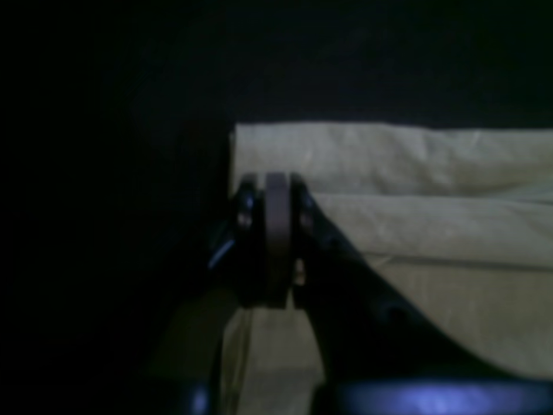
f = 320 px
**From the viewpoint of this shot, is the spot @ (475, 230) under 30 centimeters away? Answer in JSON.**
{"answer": true}

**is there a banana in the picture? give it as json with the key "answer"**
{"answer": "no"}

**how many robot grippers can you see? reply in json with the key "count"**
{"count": 1}

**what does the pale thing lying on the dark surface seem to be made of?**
it looks like it's made of fabric.

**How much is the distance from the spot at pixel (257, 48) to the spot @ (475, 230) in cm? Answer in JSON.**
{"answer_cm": 15.6}

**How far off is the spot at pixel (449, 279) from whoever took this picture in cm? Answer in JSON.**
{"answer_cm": 17.3}

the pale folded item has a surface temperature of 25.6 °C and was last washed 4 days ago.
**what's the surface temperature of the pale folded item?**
its surface temperature is 25.6 °C.

